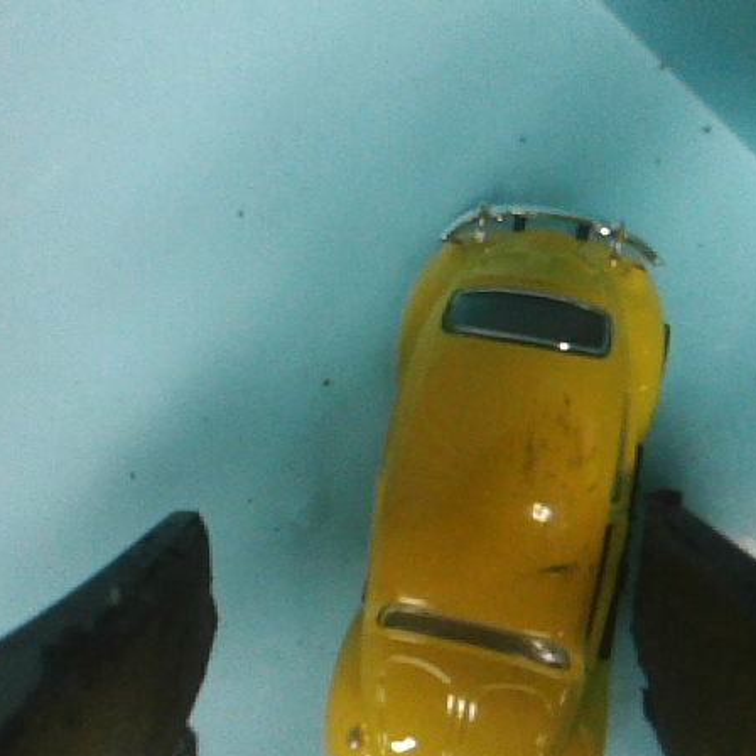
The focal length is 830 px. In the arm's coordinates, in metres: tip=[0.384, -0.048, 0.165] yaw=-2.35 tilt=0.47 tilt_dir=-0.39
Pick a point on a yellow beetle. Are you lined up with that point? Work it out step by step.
Yellow beetle: at (469, 699)
Where the gripper would land: (419, 599)
Error right in the picture ≈ 0.008 m
Error up in the picture ≈ -0.013 m
Picture right, in the arm's axes = (cos(yaw), sin(yaw)) = (cos(-2.35), sin(-2.35)) = (-0.703, -0.711)
Picture up, in the arm's axes = (-sin(yaw), cos(yaw)) = (0.711, -0.703)
Move = error right × picture right + error up × picture up = 0.008 × (-0.703, -0.711) + (-0.013) × (0.711, -0.703) = (-0.015, 0.003) m
Goal = tip + move = (0.384, -0.048) + (-0.015, 0.003) = (0.369, -0.045) m
Distance to move = √((-0.015)² + 0.003²) = 0.015 m
Lined up (within 0.02 m)? 0.015 < 0.02, so yes
